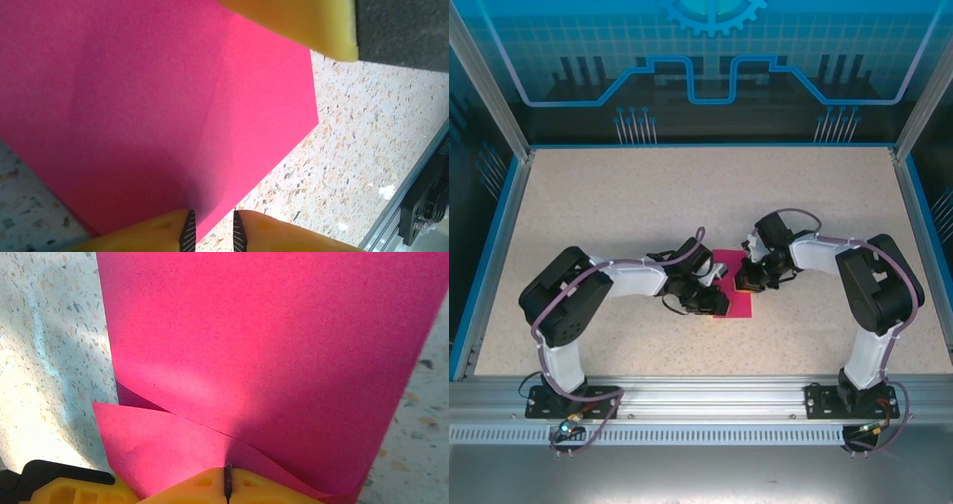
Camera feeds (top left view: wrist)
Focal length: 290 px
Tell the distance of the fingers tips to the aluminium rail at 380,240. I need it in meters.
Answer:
The aluminium rail at 380,240 is 0.228 meters away.
